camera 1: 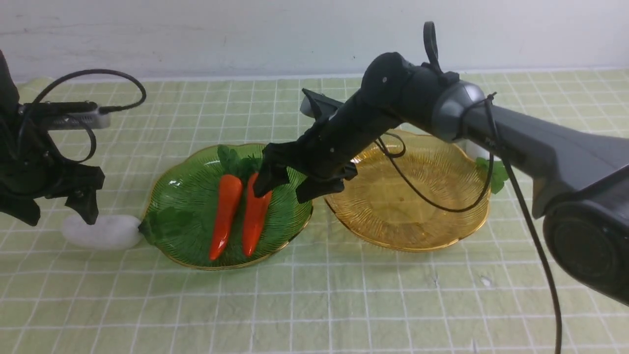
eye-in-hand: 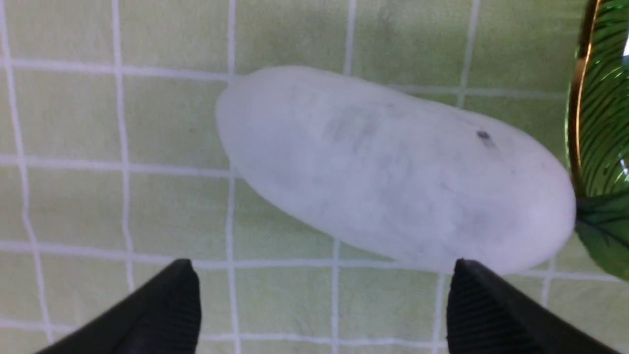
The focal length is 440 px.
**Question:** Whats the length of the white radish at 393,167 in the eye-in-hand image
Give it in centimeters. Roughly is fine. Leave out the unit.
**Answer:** 13

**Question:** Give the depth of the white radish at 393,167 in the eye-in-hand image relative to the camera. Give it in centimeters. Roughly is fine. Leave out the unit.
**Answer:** 14

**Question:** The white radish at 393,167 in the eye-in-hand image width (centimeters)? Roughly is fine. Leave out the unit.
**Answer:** 5

